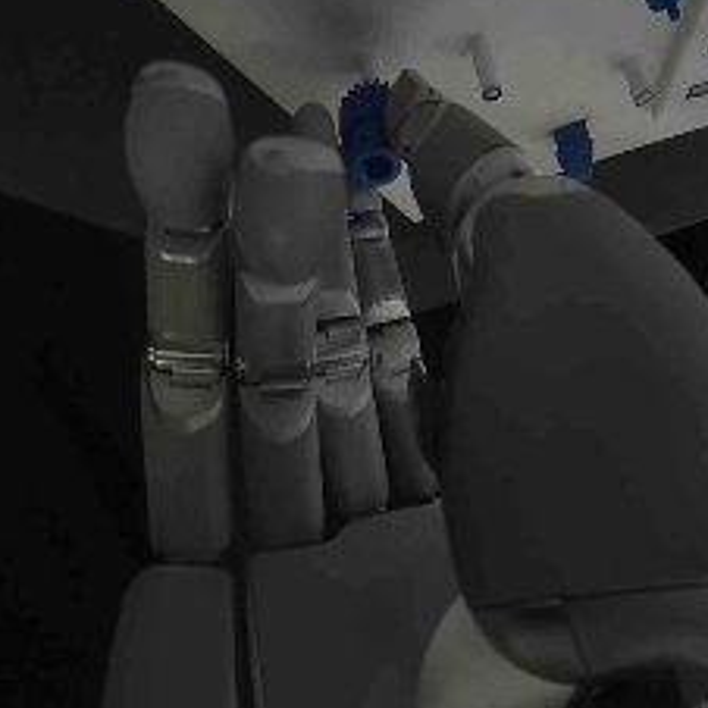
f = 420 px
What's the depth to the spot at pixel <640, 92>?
13 cm
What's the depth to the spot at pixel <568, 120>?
18 cm
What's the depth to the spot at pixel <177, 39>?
11 cm
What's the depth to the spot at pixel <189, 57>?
12 cm
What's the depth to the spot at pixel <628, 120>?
18 cm
